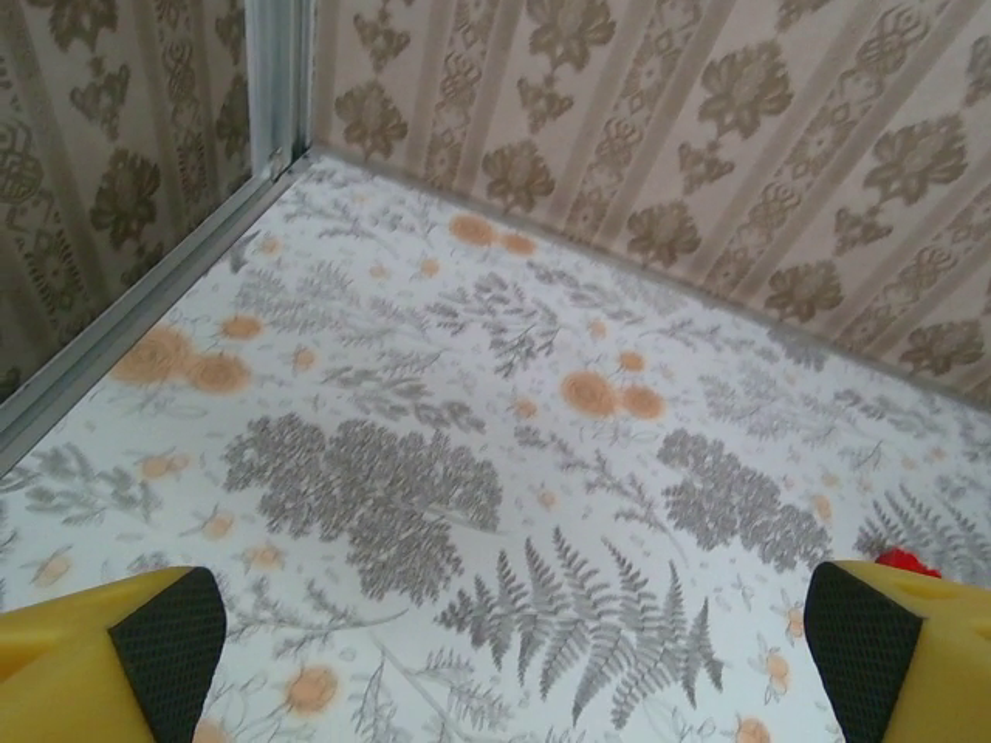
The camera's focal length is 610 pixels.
> How far do the arm's fingertips sit from the bare floral table cover @ (504,491)? Tell me briefly.
26.8cm in a straight line.
